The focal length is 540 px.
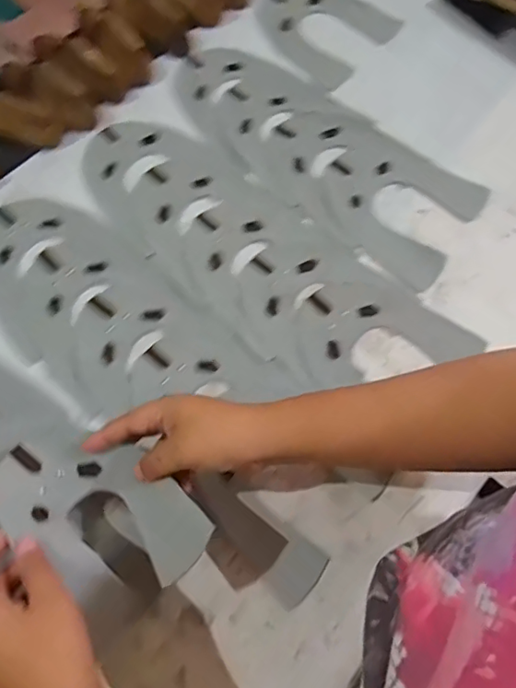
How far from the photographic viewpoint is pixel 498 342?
53.0 centimetres

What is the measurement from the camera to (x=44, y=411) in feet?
1.60

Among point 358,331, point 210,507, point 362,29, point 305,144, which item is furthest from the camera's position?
point 362,29

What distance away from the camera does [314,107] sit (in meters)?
0.62

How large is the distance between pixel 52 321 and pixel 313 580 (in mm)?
336

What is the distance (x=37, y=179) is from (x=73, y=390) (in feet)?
0.81

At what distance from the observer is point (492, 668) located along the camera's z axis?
0.20 meters

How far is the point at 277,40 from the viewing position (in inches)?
25.91

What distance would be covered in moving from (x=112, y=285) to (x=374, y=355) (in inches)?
10.60

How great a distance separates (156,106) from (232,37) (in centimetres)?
14.3

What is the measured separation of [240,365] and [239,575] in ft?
0.59

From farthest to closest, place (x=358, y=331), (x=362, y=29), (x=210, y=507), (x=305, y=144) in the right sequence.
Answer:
(x=362, y=29) → (x=305, y=144) → (x=358, y=331) → (x=210, y=507)

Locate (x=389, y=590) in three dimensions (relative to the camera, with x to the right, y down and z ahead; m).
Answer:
(0.088, 0.164, 0.373)

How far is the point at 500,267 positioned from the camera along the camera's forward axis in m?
0.56

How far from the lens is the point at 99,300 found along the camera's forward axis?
536 mm

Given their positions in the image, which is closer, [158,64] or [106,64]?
[106,64]

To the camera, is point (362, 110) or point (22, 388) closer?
point (22, 388)

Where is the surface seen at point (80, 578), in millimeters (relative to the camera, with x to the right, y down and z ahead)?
(-118, 155, 370)

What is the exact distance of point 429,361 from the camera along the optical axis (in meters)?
0.53

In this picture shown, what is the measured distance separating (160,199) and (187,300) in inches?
5.00

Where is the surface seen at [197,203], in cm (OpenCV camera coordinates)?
(-6.6, -15.4, 58.0)

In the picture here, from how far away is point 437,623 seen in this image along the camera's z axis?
281mm

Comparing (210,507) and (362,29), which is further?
(362,29)
